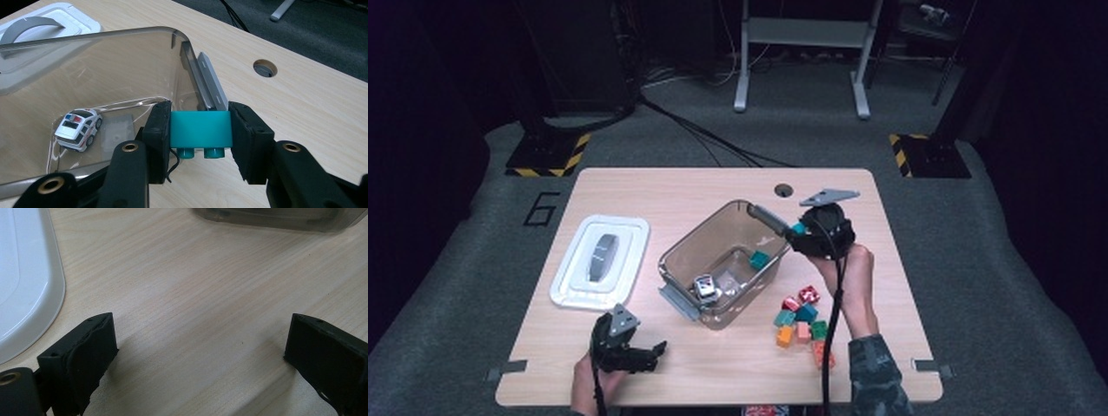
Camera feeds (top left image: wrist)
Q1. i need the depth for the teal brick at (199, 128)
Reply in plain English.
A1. Around 9.3 centimetres.

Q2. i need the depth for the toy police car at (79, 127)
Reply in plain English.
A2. Around 25.4 centimetres.

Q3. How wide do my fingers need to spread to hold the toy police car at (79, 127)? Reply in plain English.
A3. It's about 4.7 centimetres across.

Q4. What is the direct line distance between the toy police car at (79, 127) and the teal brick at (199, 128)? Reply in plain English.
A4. Around 22.0 centimetres, point to point.

